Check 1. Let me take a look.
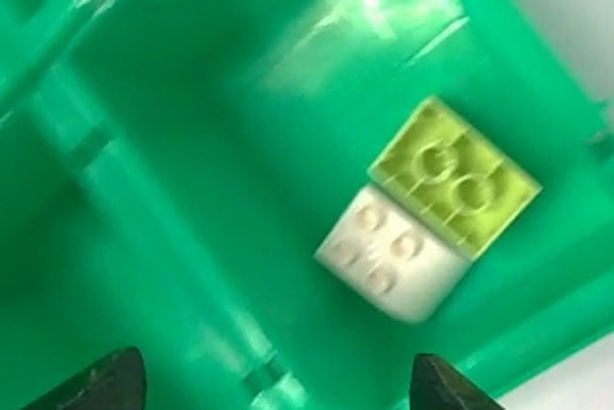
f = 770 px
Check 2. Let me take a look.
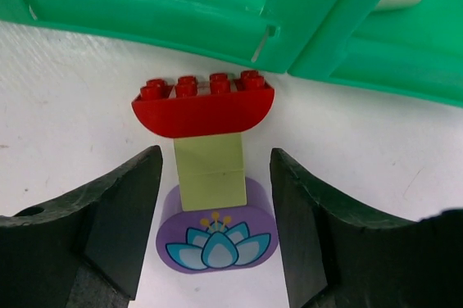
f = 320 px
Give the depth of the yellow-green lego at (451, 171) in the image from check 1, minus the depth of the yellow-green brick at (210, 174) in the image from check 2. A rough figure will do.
10 centimeters.
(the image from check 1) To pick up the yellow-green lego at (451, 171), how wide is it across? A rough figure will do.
3 centimeters.
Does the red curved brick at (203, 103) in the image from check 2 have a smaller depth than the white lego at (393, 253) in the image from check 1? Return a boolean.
True
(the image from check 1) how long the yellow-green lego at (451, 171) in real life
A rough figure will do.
5 centimeters.
